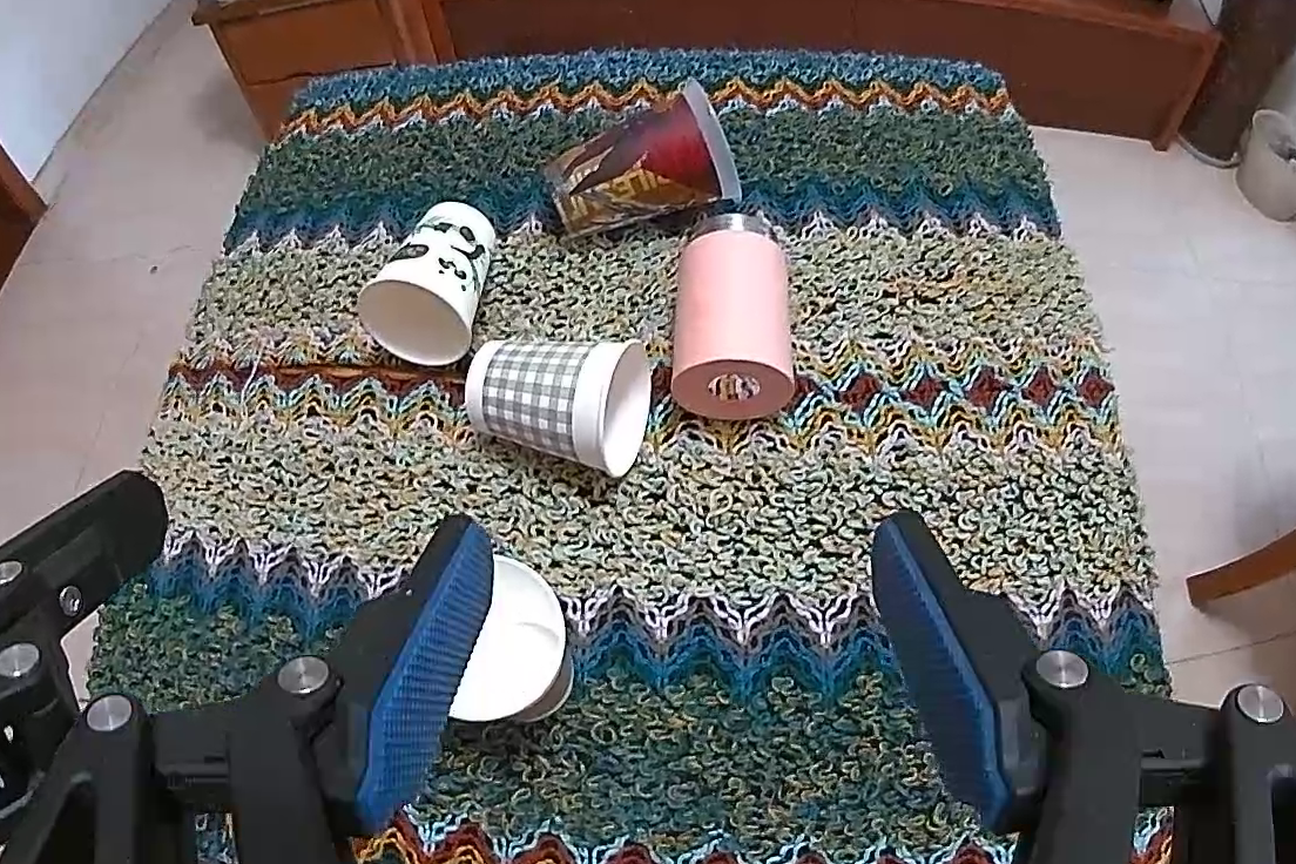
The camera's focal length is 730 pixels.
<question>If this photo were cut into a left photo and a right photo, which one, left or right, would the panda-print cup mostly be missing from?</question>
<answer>Right</answer>
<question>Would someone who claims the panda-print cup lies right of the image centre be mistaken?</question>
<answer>Yes</answer>
